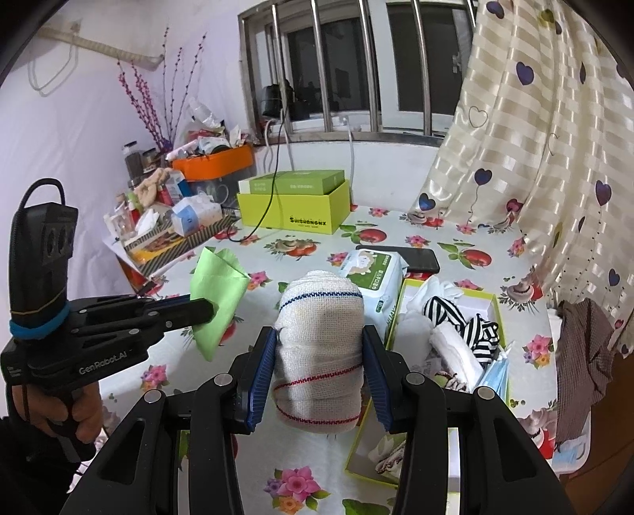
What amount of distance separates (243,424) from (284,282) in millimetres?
370

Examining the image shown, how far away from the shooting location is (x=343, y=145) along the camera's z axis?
24.05 inches

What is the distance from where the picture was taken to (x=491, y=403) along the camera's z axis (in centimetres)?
5.7

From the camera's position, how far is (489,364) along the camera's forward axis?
0.212 m

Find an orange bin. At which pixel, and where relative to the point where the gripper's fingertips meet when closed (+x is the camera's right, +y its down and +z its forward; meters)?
[216,166], offset (-0.302, -0.349, 0.519)

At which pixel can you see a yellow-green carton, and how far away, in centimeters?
(297, 206), 55.5 centimeters

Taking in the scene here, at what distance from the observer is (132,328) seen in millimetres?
119

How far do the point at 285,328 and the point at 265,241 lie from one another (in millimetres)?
476

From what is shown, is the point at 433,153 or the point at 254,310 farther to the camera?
the point at 433,153

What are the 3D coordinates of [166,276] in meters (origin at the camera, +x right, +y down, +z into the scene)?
(-0.347, 0.016, 0.489)

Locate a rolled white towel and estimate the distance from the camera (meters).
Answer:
(319,349), 0.103 meters

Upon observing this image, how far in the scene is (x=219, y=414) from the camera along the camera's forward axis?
6.1 centimetres

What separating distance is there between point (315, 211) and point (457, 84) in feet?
1.802

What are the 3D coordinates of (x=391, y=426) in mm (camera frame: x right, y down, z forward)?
(24, 50, 63)

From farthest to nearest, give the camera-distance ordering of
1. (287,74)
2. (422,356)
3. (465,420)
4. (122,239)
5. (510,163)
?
(122,239) > (287,74) > (510,163) > (422,356) > (465,420)

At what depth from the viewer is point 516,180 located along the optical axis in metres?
0.376

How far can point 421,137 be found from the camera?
1.633 ft

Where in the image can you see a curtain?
(535, 138)

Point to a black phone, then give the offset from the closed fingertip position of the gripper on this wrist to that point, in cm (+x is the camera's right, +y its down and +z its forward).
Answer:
(420, 257), offset (19.9, -5.9, 31.2)

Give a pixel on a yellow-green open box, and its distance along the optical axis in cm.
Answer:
(493, 301), 29.4 cm

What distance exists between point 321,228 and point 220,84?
695 millimetres

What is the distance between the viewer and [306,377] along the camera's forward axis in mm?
101

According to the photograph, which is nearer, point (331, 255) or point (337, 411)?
point (337, 411)
